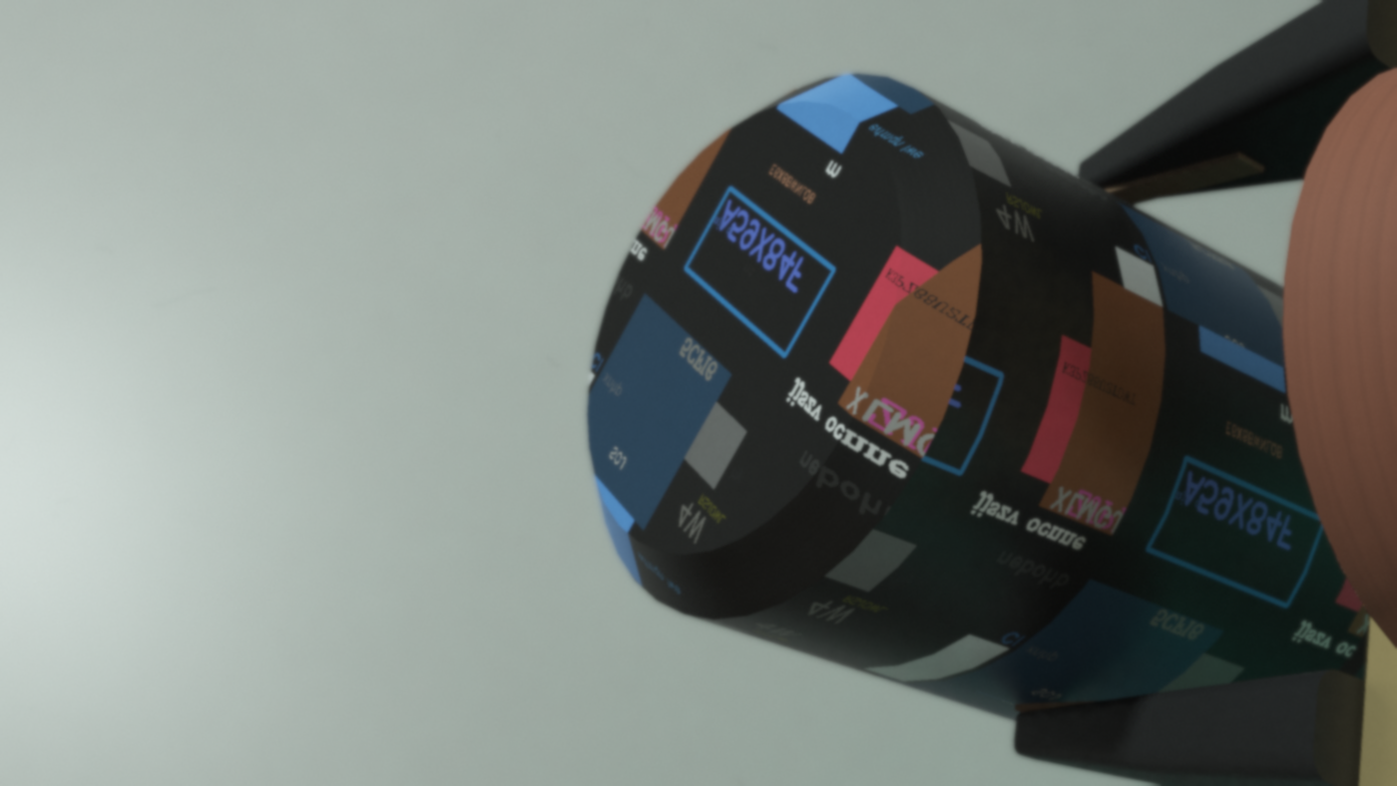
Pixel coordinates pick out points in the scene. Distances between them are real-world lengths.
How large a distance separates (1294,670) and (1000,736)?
0.80 metres

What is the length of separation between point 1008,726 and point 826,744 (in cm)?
8.7

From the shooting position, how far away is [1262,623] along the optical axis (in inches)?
10.69

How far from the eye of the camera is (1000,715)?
288 millimetres

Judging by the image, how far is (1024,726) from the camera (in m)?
0.27

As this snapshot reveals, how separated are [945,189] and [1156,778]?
7.1 cm

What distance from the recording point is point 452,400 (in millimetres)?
1121

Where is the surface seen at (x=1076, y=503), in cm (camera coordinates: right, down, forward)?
(4.2, 1.2, 24.9)

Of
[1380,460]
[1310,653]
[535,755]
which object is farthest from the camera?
[535,755]

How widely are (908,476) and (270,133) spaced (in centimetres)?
98.3

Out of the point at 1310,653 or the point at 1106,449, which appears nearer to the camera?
the point at 1106,449

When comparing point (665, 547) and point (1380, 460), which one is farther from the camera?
point (665, 547)

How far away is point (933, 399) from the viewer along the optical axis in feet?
0.77

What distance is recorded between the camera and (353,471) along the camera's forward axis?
3.627 feet

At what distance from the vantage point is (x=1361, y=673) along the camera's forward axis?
28.8cm

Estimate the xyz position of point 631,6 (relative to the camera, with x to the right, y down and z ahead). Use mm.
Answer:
(-36, -208, 1211)

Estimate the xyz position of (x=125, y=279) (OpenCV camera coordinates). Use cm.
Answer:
(-29.2, -5.8, 114.3)

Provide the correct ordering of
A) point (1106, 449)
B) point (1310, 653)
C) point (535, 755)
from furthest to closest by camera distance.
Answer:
point (535, 755) → point (1310, 653) → point (1106, 449)

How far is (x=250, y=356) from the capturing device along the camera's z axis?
3.700 ft

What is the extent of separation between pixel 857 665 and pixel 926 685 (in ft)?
0.04

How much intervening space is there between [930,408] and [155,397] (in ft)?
3.05

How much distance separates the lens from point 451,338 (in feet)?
3.72
